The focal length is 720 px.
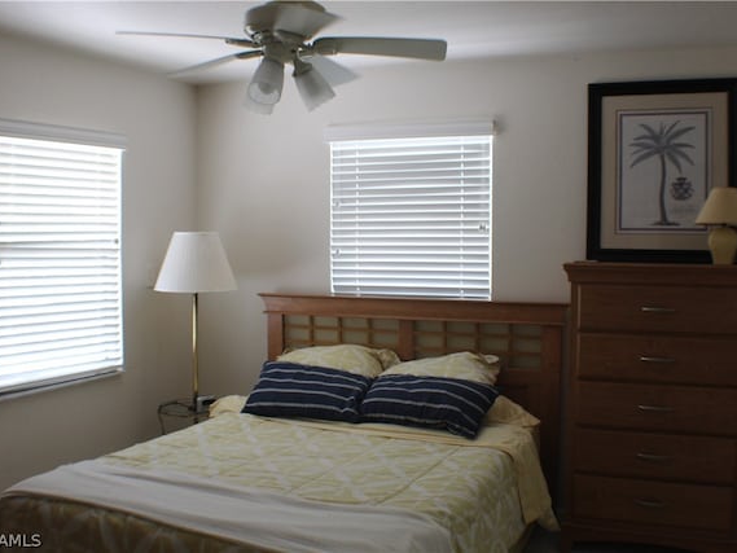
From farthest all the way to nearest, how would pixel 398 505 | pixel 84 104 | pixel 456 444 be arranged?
1. pixel 84 104
2. pixel 456 444
3. pixel 398 505

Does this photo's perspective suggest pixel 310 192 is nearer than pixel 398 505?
No

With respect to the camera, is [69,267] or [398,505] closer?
[398,505]

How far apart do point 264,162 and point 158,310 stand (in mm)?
1146

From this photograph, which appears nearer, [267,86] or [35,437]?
[267,86]

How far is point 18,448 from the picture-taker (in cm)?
352

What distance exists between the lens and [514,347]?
3994mm

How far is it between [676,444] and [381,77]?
8.37 ft

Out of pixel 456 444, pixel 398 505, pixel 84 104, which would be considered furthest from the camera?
pixel 84 104

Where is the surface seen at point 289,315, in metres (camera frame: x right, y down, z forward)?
(-0.49, 0.24, 4.45)

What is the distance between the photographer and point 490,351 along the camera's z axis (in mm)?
4036

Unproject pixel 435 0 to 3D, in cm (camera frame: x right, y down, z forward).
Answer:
(27, -113, 292)

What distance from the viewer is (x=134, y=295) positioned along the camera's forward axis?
4245 mm

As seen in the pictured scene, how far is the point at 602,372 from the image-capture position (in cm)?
339

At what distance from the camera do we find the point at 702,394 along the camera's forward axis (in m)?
3.26

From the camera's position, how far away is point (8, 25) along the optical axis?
10.7 ft

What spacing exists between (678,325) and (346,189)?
204 centimetres

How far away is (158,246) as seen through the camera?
445cm

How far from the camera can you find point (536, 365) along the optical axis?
3.94 meters

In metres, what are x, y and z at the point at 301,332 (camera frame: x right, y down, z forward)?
(-0.42, 0.35, 4.45)

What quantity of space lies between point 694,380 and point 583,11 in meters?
1.72

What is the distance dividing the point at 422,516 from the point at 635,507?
1.47 meters

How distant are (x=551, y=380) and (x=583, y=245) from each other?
75 centimetres
